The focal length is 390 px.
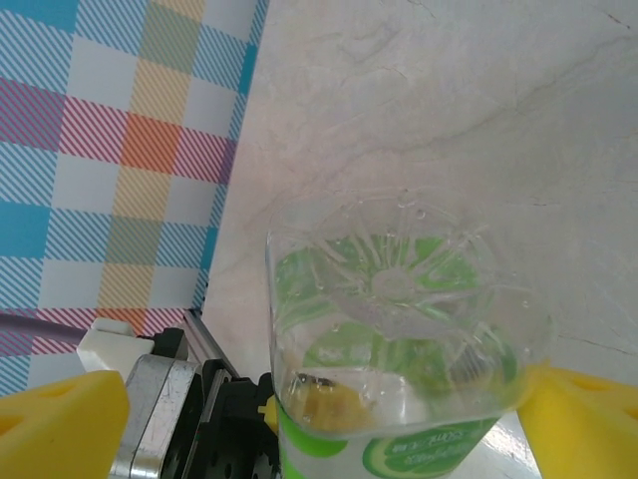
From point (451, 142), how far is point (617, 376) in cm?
19.4

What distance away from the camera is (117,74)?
0.610 meters

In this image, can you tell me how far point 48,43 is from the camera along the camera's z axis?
554 millimetres

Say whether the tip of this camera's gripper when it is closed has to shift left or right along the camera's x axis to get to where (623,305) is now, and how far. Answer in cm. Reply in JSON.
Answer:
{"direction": "right", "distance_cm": 16.9}

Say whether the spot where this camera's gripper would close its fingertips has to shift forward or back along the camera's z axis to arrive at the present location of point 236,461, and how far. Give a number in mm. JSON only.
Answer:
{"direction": "forward", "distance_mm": 97}

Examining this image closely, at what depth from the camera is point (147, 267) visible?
0.724 m

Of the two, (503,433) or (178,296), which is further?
(178,296)

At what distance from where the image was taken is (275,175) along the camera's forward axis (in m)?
0.545

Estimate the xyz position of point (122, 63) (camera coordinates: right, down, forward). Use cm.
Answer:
(-30.2, -27.9, 61.0)

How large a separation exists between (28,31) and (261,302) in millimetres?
496

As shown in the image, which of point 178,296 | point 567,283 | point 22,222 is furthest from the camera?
point 178,296

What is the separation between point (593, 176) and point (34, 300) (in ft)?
2.478

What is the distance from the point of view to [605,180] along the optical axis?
0.742ft

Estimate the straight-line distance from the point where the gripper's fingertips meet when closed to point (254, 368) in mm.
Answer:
474

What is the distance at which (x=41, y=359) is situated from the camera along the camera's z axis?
0.657 m

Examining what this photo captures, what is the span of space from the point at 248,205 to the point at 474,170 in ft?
1.245

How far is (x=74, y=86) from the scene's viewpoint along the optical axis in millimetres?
585

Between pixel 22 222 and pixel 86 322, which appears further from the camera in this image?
pixel 86 322

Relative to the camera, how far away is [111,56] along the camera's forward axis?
600 millimetres

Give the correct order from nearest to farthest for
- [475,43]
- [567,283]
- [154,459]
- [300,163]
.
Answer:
[154,459] → [567,283] → [475,43] → [300,163]

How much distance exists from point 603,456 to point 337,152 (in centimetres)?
39.4

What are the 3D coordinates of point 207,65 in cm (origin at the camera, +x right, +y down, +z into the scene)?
(-18.6, -30.7, 68.1)

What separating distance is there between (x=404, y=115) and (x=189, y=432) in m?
0.307

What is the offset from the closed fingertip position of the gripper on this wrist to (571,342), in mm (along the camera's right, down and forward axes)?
(152, 26, 139)

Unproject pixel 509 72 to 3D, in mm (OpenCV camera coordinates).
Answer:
(141, -122, 281)

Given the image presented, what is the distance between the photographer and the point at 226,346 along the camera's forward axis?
617 mm

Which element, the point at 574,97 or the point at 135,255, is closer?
the point at 574,97
